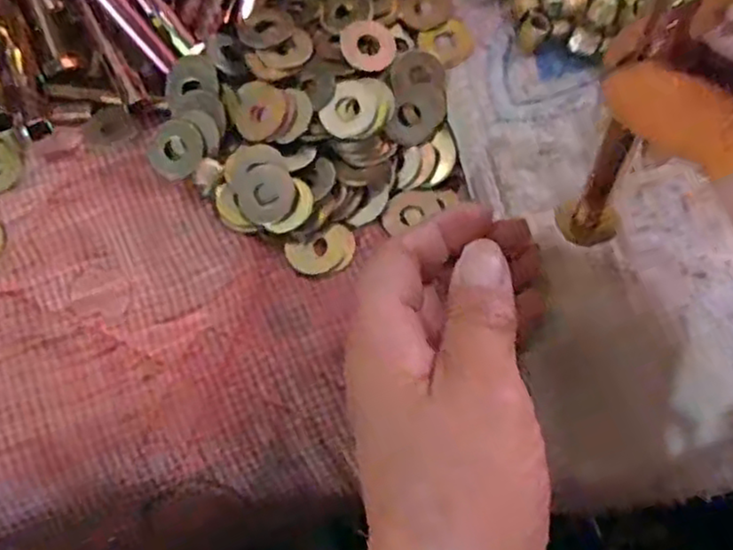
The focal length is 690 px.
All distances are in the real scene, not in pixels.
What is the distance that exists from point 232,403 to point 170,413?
0.92 inches

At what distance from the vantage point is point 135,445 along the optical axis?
0.261 meters

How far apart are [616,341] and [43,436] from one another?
22.4cm

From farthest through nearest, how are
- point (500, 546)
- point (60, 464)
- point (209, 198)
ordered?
1. point (209, 198)
2. point (60, 464)
3. point (500, 546)

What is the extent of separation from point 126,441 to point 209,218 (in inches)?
3.74

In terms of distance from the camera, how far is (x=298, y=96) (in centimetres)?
29.6

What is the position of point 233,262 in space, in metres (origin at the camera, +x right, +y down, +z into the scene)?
(-0.055, -0.005, 0.284)

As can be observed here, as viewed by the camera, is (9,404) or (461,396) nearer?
(461,396)

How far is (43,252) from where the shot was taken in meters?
0.286

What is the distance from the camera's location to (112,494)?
0.859 feet

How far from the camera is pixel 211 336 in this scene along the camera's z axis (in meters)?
0.272

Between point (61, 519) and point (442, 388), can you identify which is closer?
point (442, 388)

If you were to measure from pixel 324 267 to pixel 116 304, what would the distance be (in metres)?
0.085

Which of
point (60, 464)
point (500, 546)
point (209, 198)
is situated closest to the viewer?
point (500, 546)

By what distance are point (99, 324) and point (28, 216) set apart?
6.1 cm

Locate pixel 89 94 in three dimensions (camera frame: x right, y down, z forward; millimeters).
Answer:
(-125, -81, 311)

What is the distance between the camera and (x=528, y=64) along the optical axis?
308 mm

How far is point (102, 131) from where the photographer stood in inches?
12.03

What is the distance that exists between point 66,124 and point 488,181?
0.613 feet

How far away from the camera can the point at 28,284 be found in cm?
28.1

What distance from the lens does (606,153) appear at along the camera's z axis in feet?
0.800

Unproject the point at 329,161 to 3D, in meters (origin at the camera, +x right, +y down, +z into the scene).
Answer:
(-0.016, -0.049, 0.294)

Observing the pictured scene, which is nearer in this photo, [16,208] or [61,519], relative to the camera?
[61,519]
